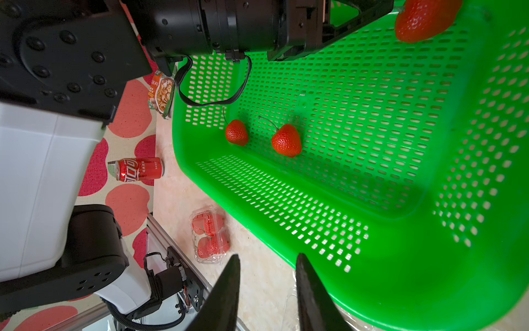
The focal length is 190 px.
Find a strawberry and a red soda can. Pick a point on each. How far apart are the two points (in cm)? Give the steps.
Strawberry: pixel (427, 17), depth ≈ 15.1 cm
Red soda can: pixel (134, 169), depth ≈ 53.6 cm
Gap across the image ≈ 52.4 cm
Depth gap = 53.6 − 15.1 = 38.5 cm
Distance = √(gap across the image² + depth gap²) = √(52.4² + 38.5²) = 65.0 cm
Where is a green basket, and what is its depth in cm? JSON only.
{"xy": [399, 200], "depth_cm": 18.9}
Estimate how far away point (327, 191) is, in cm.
23.4
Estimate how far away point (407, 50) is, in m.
0.182
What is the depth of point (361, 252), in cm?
16.2
